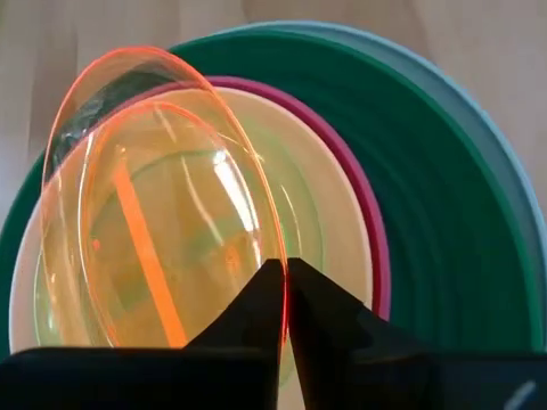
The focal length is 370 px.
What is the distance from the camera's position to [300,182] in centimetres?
16.5

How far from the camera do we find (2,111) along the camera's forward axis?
0.298 metres

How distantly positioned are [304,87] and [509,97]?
0.092 meters

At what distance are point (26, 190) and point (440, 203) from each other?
0.665ft

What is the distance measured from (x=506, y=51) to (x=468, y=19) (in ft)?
0.082

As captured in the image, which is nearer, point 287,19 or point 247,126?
point 247,126

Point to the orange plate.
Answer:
(158, 195)

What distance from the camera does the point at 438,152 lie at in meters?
0.144

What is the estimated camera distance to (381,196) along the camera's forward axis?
15.4 cm

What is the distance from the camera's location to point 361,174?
0.489ft

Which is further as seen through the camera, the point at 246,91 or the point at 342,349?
the point at 246,91

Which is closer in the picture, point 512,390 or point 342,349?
point 512,390

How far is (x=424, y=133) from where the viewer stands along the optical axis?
0.147 m

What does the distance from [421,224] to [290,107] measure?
7.6 cm

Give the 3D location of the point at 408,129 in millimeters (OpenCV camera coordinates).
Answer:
(53, -30, 151)

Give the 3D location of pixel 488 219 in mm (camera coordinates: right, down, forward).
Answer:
(73, 5, 131)

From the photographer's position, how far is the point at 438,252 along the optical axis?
0.460 ft

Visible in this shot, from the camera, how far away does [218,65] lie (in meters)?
0.191
